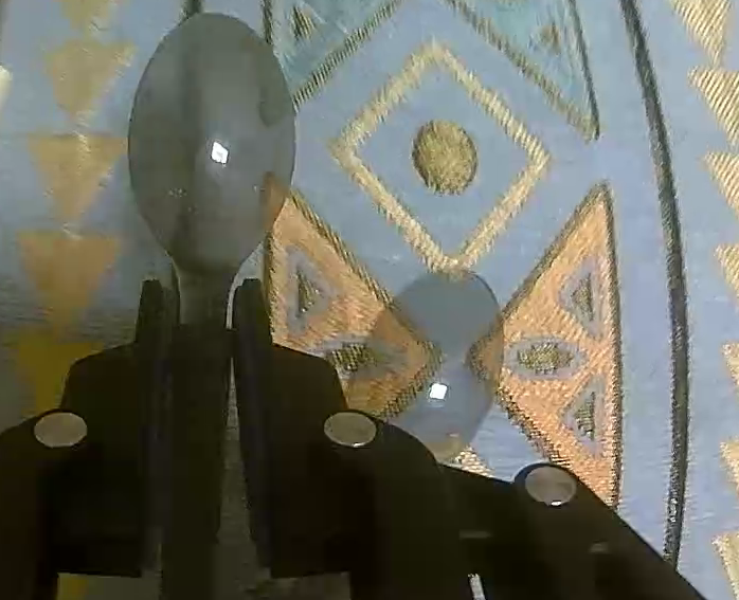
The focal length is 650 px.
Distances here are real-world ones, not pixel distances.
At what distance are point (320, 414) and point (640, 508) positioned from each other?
0.12m

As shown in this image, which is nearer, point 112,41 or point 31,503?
point 31,503

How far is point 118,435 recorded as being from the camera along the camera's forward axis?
7.9cm

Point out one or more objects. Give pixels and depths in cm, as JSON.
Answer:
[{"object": "grey spoon", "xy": [210, 138], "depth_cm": 12.9}, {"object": "desk", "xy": [735, 308], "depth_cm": 17.2}]

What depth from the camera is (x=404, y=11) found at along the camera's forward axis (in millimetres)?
170

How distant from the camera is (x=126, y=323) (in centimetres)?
15.4

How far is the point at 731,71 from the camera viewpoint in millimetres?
180

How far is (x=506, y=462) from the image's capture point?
0.16 m

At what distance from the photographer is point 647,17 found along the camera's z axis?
0.18 meters

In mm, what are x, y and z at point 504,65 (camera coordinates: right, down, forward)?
(40, -62, 171)

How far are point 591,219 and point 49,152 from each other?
0.485ft

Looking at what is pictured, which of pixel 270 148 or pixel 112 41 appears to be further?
pixel 112 41

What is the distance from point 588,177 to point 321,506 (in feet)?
0.41

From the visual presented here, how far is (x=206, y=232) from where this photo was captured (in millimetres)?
128

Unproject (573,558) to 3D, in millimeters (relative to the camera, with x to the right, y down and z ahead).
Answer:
(25, 31, 71)

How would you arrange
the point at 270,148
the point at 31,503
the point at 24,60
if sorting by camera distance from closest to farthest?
the point at 31,503 < the point at 270,148 < the point at 24,60

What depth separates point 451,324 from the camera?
0.16m

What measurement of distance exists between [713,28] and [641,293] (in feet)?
0.30
